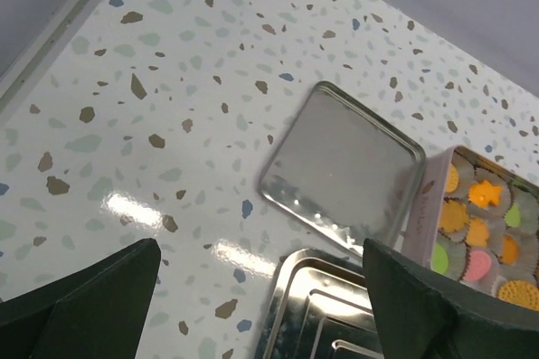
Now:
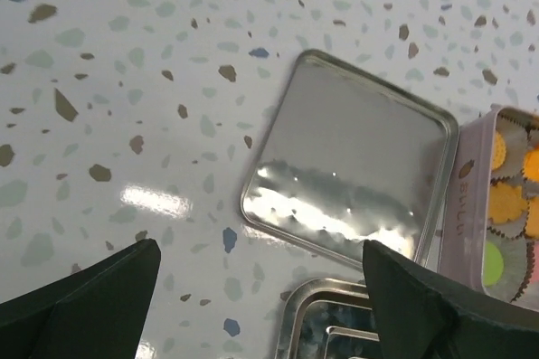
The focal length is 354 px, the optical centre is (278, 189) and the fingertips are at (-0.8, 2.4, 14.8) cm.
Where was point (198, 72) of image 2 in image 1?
[240, 82]
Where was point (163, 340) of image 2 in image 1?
[186, 276]
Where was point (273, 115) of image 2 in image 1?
[291, 123]
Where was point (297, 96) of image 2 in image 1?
[311, 113]
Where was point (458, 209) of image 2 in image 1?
[419, 215]
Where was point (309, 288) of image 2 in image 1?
[302, 255]
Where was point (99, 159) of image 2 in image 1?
[158, 131]
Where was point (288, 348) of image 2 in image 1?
[280, 300]
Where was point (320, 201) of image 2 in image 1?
[318, 193]
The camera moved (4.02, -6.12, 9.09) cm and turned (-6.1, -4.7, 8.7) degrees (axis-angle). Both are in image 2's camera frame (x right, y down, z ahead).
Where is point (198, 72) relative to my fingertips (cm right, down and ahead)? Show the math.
Same point in image 1: (240, 82)
Lens distortion: small
Corrected for the turn = (240, 82) rotated by (6.1, 4.7, -8.7) degrees = (249, 46)
Disparity in x = 249 − 198 = 51 px
Pixels from centre = 249 − 278 = -29 px
Depth = (focal length × move right − pixels from centre × move ahead) / disparity = (354 × 4.02 − (-29) × 9.09) / 51 = (1423.08 − (-263.61)) / 51 = 1686.69 / 51 = 33.1 cm
Right of the camera = (x − centre x) × depth / focal length = (198 − 278) × 33.1 / 354 = -7.5 cm
Down from the camera = (y − centre y) × depth / focal length = (72 − 189) × 33.1 / 354 = -10.9 cm
From the fingertips = (right, down, depth) − fingertips = (-7.5, -10.9, 33.1) − (-0.8, 2.4, 14.8) = (-6.7, -13.3, 18.3) cm
Would the fingertips close on that exact spot? no
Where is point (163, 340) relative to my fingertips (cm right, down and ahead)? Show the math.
Same point in image 1: (186, 276)
Lens distortion: small
Corrected for the turn = (186, 276) rotated by (6.1, 4.7, -8.7) degrees = (229, 246)
Disparity in y = 246 − 340 = -94 px
Pixels from centre = 246 − 189 = 57 px
Depth = (focal length × move down − pixels from centre × move ahead) / disparity = (354 × (-6.12) − 57 × 9.09) / (-94) = (-2166.48 − 518.13) / (-94) = -2684.61 / (-94) = 28.6 cm
Right of the camera ≈ -9.4 cm
Down from the camera ≈ 12.4 cm
From the fingertips = (right, down, depth) − fingertips = (-9.4, 12.4, 28.6) − (-0.8, 2.4, 14.8) = (-8.6, 10.0, 13.8) cm
Would the fingertips close on that exact spot? no
